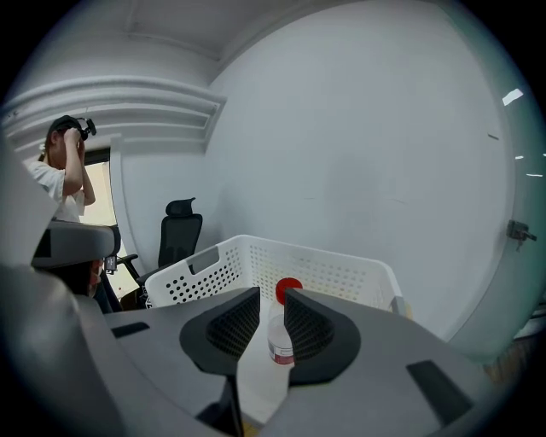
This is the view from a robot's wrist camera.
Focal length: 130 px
Input: Compared with point 232,204, is point 280,167 farther from the camera? (Y/N)
Output: N
Input: Kindly provide the distance between point 232,204 and the white perforated basket near 213,270.
Output: ~96.7cm
Input: Work out how far the white perforated basket near 213,270 is from the camera's viewpoint.
Output: I'd estimate 27.5cm.
Input: How far does point 280,167 sit from point 254,189?
Output: They're about 27.2cm apart.
Input: So how far away from us is point 177,225 in this picture?
Output: Somewhere near 94.6cm.
